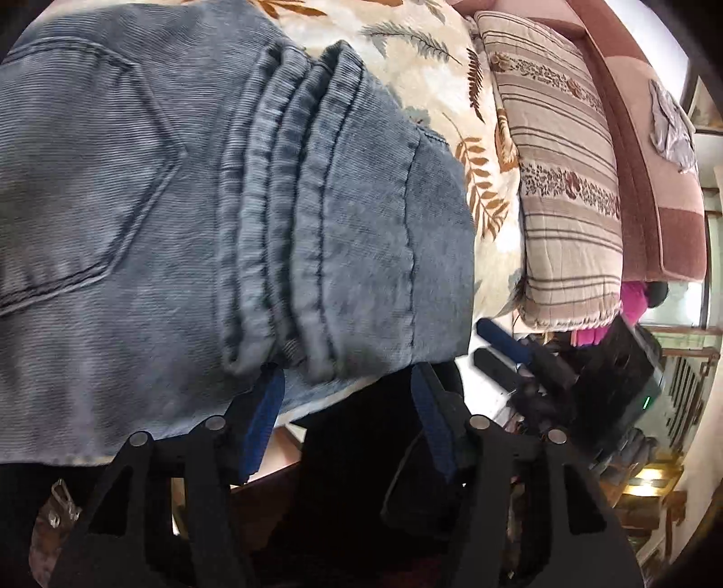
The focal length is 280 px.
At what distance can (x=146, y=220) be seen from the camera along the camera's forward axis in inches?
3.21

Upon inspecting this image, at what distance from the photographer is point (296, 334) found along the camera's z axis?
0.12 meters

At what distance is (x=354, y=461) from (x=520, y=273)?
1.206 feet

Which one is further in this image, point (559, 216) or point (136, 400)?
point (559, 216)

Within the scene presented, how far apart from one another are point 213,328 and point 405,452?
0.19m

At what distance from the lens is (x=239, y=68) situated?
83 mm

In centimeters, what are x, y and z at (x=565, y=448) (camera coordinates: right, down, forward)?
(6.6, 4.6, 5.6)

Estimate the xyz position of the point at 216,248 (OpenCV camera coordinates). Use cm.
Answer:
(-5.3, -1.9, 10.2)

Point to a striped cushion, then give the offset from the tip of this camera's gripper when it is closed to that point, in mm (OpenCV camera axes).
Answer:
(560, 190), offset (364, -217, 219)

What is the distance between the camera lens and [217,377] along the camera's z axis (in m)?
0.11

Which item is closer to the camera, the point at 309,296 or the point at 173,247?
the point at 173,247

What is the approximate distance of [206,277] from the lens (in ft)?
0.34

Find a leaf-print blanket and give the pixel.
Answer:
[406,59]

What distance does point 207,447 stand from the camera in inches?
2.43

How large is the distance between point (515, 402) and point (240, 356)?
0.17m

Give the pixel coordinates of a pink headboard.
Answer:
[669,181]

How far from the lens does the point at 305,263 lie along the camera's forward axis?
0.11m

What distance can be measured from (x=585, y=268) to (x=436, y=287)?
0.41m

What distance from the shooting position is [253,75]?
0.09 meters

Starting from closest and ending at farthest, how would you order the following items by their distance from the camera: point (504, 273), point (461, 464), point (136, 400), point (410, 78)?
point (461, 464)
point (136, 400)
point (410, 78)
point (504, 273)
